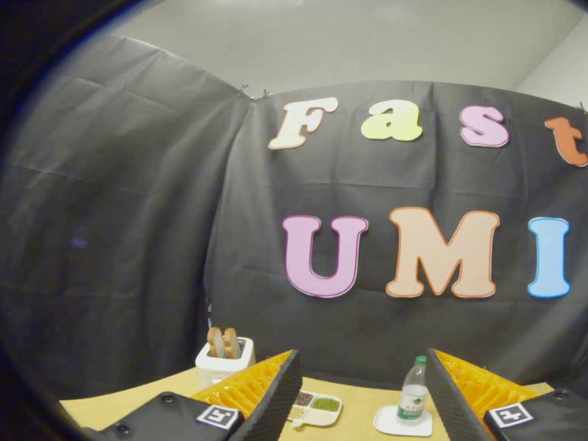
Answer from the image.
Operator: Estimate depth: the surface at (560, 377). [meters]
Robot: 0.285
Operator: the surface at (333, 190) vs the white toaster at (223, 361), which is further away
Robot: surface at (333, 190)
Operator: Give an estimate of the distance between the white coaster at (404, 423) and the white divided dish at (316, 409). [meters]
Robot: 0.220
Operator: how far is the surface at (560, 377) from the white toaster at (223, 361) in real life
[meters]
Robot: 1.026
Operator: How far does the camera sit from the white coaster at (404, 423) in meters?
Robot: 0.347
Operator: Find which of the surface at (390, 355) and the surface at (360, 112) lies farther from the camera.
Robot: surface at (360, 112)
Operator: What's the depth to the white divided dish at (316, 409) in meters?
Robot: 0.458
